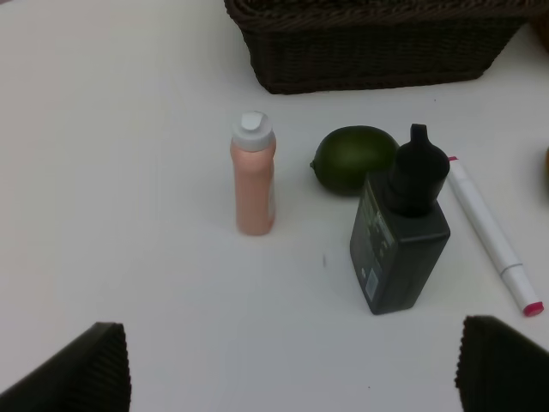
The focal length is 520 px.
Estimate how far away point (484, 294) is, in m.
0.407
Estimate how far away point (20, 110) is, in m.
0.524
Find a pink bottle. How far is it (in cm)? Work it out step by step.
Position in the image: (254, 184)
Edges: (234, 173), (273, 173)
Span in the image = 273 - 234 = 39 px
Real span ~ 2.8 cm
Distance = focal length * real span / span in the image = 520 * 2.8 / 39 = 37.3 cm
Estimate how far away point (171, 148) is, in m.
0.496
